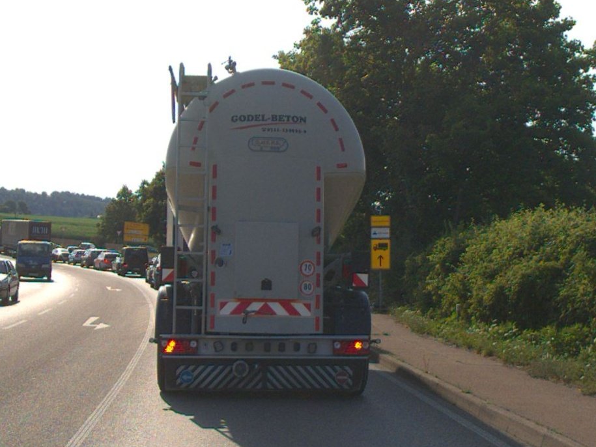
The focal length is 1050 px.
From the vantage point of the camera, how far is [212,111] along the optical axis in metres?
12.5

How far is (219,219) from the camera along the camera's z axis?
12206 millimetres

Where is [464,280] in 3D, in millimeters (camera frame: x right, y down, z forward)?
(3657, 1200, 23144)

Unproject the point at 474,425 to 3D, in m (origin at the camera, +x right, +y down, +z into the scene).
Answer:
(1.75, 1.90, 10.37)

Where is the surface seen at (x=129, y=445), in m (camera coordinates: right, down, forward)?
(-1.42, 1.79, 8.82)

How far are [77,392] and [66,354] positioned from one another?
5.09 metres

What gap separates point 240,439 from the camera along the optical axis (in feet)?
30.3

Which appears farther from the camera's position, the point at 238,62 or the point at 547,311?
the point at 547,311

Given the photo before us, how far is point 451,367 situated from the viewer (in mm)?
14876

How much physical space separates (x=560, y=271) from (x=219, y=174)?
7.71m

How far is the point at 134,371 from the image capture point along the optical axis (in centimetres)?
1491

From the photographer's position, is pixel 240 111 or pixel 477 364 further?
pixel 477 364

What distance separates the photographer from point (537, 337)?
663 inches

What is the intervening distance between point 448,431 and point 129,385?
4.74 meters

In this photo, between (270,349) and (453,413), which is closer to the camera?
(453,413)

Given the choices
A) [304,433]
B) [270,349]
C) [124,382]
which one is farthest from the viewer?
[124,382]

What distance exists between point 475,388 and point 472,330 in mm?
8757

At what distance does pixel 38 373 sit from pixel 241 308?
3.96 m

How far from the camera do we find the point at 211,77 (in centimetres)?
1247

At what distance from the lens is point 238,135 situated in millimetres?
12271

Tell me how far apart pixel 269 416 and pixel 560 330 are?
7.27m

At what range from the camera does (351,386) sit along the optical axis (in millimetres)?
12007

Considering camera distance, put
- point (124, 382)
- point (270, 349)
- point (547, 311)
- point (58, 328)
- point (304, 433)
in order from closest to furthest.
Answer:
point (304, 433), point (270, 349), point (124, 382), point (547, 311), point (58, 328)
